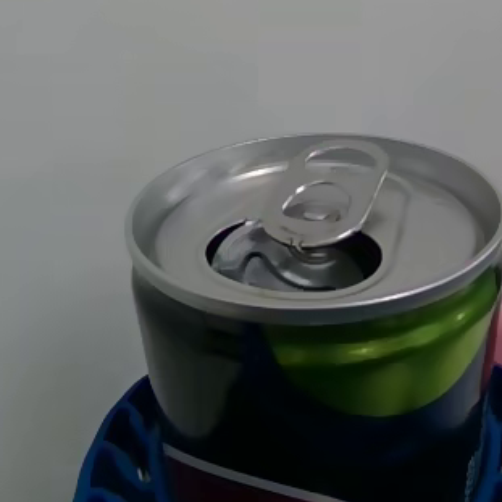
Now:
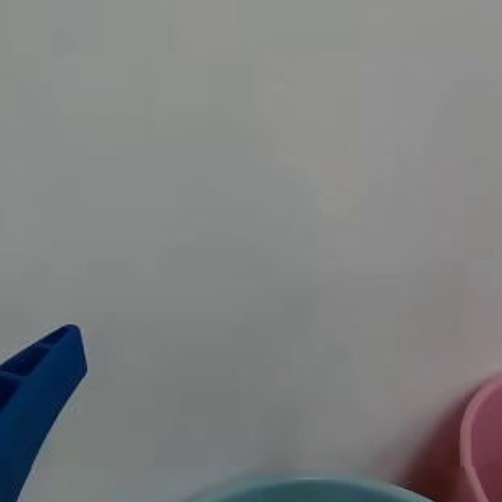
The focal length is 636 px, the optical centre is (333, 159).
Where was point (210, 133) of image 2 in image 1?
[278, 101]
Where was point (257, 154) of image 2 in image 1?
[315, 120]
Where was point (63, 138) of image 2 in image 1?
[157, 106]
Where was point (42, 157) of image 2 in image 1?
[139, 124]
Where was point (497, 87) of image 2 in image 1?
out of view
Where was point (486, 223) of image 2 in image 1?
out of view
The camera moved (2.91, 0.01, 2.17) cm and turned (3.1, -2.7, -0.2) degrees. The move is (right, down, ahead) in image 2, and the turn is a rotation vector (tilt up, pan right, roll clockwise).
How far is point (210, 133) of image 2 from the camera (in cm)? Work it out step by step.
Match in image 1: (278, 101)
Lens distortion: small
Without the rotation = (278, 101) rotated by (-3.1, 2.7, 0.2) degrees = (308, 136)
Shift in x = 308 - 210 = 98 px
Pixels from centre = 308 - 333 = -25 px
Depth = (focal length · move right - pixels from centre · move ahead) / shift = (636 · 2.91 - (-25) · 2.17) / 98 = (1850.76 - (-54.25)) / 98 = 1905.01 / 98 = 19.4 cm
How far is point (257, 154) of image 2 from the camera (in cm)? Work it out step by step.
Match in image 1: (315, 120)
Lens distortion: small
Without the rotation = (315, 120) rotated by (-3.1, 2.7, 0.2) degrees = (345, 154)
Shift in x = 345 - 257 = 88 px
Pixels from centre = 345 - 333 = 12 px
Depth = (focal length · move right - pixels from centre · move ahead) / shift = (636 · 2.91 - 12 · 2.17) / 88 = (1850.76 - 26.04) / 88 = 1824.72 / 88 = 20.7 cm
